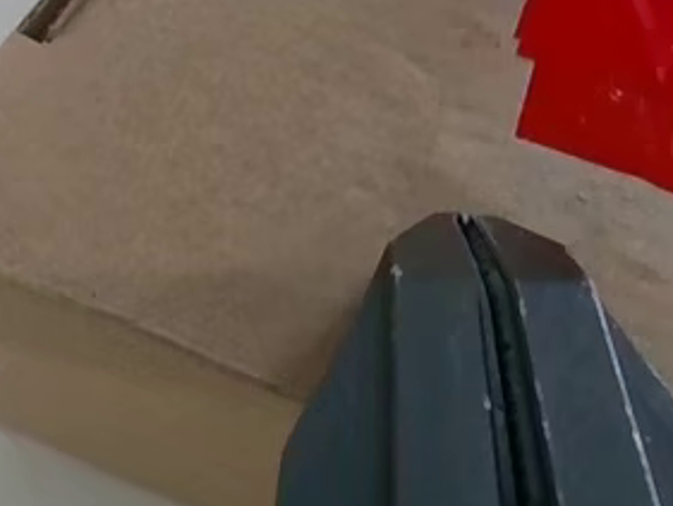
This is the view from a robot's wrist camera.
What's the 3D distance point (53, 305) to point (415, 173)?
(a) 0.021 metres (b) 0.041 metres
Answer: b
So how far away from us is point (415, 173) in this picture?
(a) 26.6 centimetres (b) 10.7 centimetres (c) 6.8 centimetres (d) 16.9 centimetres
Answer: b
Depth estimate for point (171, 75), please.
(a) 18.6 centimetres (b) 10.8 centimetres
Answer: b
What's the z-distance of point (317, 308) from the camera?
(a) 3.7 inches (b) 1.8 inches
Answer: a
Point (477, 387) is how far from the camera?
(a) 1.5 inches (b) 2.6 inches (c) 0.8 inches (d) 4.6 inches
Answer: b
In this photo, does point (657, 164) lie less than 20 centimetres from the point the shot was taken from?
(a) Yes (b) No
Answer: a
